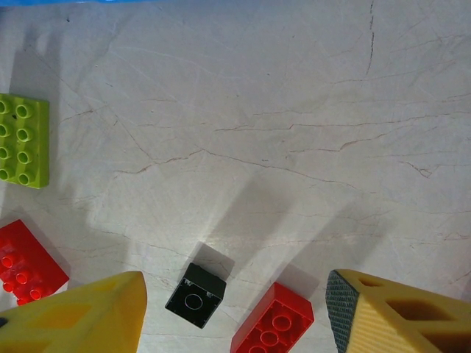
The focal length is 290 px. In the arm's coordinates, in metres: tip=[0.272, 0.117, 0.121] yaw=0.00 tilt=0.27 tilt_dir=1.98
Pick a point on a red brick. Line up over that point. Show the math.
Red brick: at (273, 321)
Spot straight below the gripper: (252, 194)
Gap right in the image ≈ 0.016 m
Gap up in the image ≈ -0.088 m
Image right, in the arm's axes = (cos(yaw), sin(yaw)) = (cos(0.00), sin(0.00)) = (1.000, 0.000)
Image up, in the arm's axes = (-sin(yaw), cos(yaw)) = (0.000, 1.000)
Move = gap right × image right + gap up × image up = 0.016 × (1.000, 0.000) + (-0.088) × (0.000, 1.000) = (0.016, -0.088) m
Goal = tip + move = (0.272, 0.117) + (0.016, -0.088) = (0.288, 0.029) m
Distance to move = √(0.016² + (-0.088)²) = 0.089 m
Lined up before moving (within 0.02 m)? 0.089 ≥ 0.02, so no
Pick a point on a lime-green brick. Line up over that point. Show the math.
Lime-green brick: at (23, 140)
Spot straight below the gripper: (252, 194)
Gap right in the image ≈ -0.157 m
Gap up in the image ≈ 0.039 m
Image right, in the arm's axes = (cos(yaw), sin(yaw)) = (cos(0.00), sin(0.00)) = (1.000, 0.000)
Image up, in the arm's axes = (-sin(yaw), cos(yaw)) = (0.000, 1.000)
Move = gap right × image right + gap up × image up = -0.157 × (1.000, 0.000) + 0.039 × (0.000, 1.000) = (-0.157, 0.039) m
Goal = tip + move = (0.272, 0.117) + (-0.157, 0.039) = (0.115, 0.156) m
Distance to move = √((-0.157)² + 0.039²) = 0.162 m
Lined up before moving (within 0.02 m)? 0.162 ≥ 0.02, so no
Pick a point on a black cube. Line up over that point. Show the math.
Black cube: at (195, 295)
Spot straight below the gripper: (252, 194)
Gap right in the image ≈ -0.039 m
Gap up in the image ≈ -0.070 m
Image right, in the arm's axes = (cos(yaw), sin(yaw)) = (cos(0.00), sin(0.00)) = (1.000, 0.000)
Image up, in the arm's axes = (-sin(yaw), cos(yaw)) = (0.000, 1.000)
Move = gap right × image right + gap up × image up = -0.039 × (1.000, 0.000) + (-0.070) × (0.000, 1.000) = (-0.039, -0.070) m
Goal = tip + move = (0.272, 0.117) + (-0.039, -0.070) = (0.233, 0.047) m
Distance to move = √((-0.039)² + (-0.070)²) = 0.080 m
Lined up before moving (within 0.02 m)? 0.080 ≥ 0.02, so no
